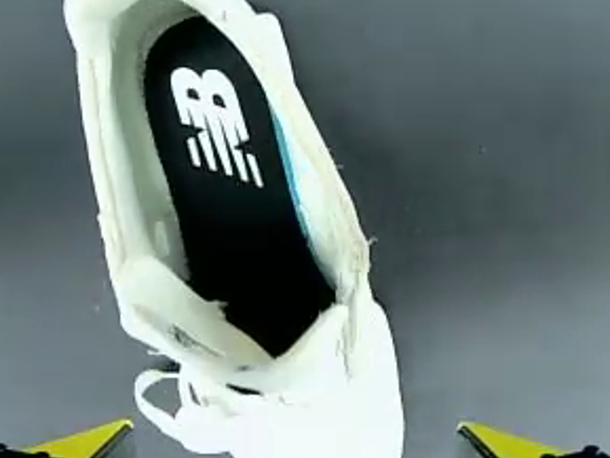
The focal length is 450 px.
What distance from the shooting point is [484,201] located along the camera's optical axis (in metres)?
0.242

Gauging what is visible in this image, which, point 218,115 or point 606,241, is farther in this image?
point 606,241

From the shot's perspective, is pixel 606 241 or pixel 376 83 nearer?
pixel 376 83

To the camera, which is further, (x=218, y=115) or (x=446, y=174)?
(x=446, y=174)

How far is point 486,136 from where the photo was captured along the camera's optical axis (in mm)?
235

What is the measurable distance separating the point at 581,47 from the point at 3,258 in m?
0.385

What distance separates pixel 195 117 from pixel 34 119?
106 mm

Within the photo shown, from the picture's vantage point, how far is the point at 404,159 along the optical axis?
23.4 centimetres

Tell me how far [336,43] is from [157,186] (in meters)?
0.118

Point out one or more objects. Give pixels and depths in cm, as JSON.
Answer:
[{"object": "black insole", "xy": [220, 182], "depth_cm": 19.7}, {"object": "shoe", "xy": [237, 258], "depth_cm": 20.7}]

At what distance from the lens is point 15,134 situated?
212mm

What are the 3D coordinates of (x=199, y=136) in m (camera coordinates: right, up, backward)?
(-0.047, 0.042, -0.191)

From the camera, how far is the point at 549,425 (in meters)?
0.276

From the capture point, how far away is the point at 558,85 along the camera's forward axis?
0.234 metres

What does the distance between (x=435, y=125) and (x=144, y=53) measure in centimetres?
15.3

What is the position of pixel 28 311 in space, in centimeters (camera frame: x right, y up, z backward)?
(-16.9, -4.7, -22.9)

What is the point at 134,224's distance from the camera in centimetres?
14.8

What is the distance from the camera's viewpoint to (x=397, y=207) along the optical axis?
0.781ft
